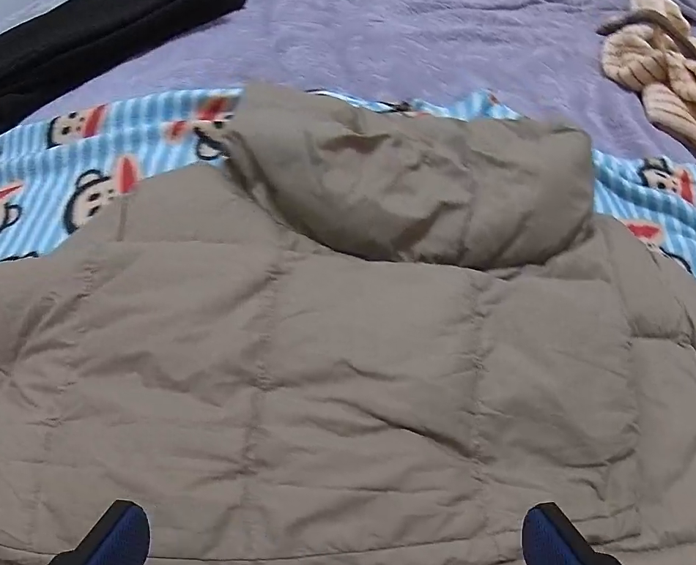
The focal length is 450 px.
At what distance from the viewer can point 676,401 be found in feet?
0.675

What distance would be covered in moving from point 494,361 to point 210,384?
13.4cm

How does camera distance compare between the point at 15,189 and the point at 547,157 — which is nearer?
the point at 547,157

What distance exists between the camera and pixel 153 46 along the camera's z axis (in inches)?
18.96

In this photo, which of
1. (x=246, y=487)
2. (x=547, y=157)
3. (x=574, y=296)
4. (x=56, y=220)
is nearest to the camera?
(x=246, y=487)

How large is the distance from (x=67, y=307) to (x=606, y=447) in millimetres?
285

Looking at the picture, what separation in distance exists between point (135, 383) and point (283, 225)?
0.119 m

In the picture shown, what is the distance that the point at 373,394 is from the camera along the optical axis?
0.187 metres

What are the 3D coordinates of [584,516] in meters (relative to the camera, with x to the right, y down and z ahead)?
(0.113, 0.103, 0.170)

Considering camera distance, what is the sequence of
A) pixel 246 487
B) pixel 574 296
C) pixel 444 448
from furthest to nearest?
pixel 574 296 → pixel 444 448 → pixel 246 487

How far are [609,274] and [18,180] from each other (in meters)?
0.471

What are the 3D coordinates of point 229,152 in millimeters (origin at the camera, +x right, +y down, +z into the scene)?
(-71, -82, 264)

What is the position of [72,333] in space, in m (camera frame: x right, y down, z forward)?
(-0.137, 0.020, 0.195)

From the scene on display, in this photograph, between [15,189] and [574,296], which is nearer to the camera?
[574,296]

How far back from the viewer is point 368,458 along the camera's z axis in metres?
0.174

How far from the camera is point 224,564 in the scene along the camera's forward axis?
5.85 inches

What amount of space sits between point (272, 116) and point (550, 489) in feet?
0.830

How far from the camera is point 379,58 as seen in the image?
1.452 ft

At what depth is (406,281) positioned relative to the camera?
22.8cm

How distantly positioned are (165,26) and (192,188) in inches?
14.80

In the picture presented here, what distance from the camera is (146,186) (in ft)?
0.840

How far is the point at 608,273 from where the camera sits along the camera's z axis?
9.78 inches
